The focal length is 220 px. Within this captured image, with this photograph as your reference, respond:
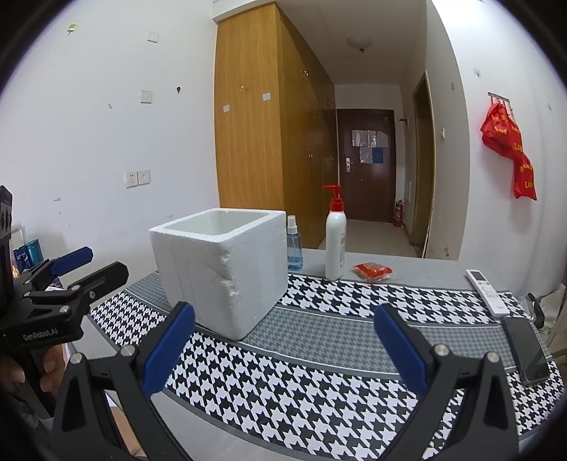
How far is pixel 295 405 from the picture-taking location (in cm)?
19.3

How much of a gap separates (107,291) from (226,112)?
176.2 cm

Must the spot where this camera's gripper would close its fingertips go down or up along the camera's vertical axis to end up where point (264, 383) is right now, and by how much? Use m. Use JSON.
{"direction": "down", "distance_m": 0.138}

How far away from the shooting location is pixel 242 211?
413mm

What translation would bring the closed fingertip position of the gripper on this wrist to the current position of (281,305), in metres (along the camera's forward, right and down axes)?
(0.256, -0.004, 0.081)

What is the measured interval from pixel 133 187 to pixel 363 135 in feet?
11.650

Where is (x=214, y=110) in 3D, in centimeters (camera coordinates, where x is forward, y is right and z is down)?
(150.3, -57.4, -108.6)

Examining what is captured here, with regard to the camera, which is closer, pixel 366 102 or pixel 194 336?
pixel 194 336

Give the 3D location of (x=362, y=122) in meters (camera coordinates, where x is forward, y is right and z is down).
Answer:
(3.210, 1.378, -2.066)

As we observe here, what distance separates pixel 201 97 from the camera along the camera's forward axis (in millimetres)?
1336

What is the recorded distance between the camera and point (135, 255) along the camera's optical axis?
107.3 centimetres

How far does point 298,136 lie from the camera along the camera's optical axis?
67.55 inches

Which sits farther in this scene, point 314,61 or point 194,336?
point 314,61

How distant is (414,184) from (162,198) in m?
2.901

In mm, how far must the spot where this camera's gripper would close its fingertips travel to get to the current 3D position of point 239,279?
162

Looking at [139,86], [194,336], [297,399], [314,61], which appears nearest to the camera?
[297,399]

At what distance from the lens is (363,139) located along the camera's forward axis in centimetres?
330.7

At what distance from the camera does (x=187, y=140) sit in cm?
133.1

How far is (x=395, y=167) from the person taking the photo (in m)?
3.248

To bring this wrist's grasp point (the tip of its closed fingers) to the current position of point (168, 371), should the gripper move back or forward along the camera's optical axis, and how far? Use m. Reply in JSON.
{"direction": "back", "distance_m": 0.059}

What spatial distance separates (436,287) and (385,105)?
150.50 inches

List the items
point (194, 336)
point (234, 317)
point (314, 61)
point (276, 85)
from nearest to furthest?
point (234, 317)
point (194, 336)
point (276, 85)
point (314, 61)

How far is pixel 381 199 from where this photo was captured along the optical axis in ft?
11.565

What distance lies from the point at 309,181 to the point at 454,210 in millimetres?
1386

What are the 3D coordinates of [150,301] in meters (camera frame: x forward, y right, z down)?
(0.390, -0.286, 0.130)

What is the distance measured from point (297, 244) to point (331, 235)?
10.4 centimetres

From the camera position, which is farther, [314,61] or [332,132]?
[332,132]
